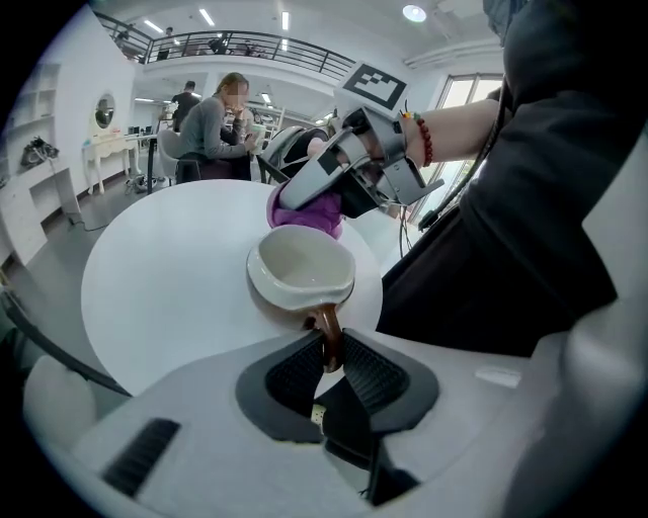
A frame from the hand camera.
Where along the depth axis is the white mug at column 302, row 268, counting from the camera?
160 millimetres.
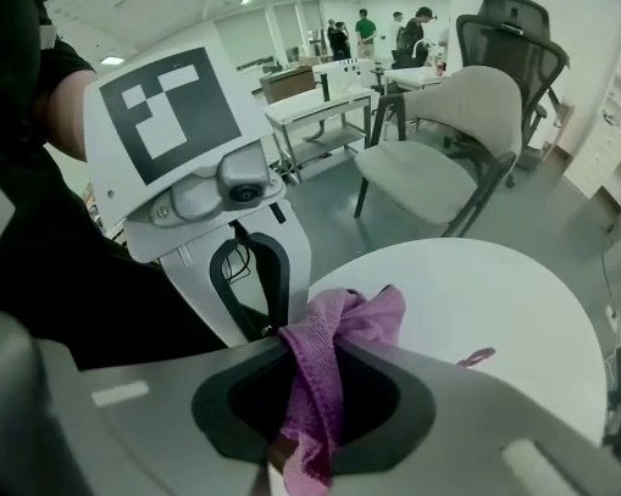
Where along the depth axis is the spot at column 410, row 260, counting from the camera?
208 millimetres.
